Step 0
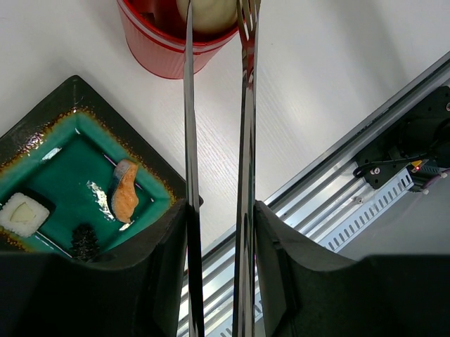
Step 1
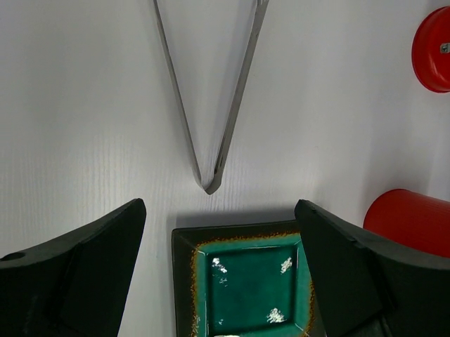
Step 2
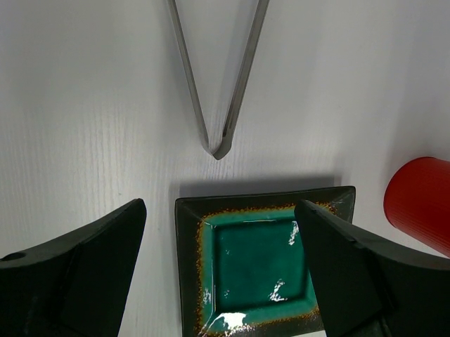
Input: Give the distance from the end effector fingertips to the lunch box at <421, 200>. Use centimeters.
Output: 27.1 cm.
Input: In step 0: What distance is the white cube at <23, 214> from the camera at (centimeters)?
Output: 28.6 cm.
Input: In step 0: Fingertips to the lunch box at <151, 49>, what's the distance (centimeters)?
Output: 15.4 cm.
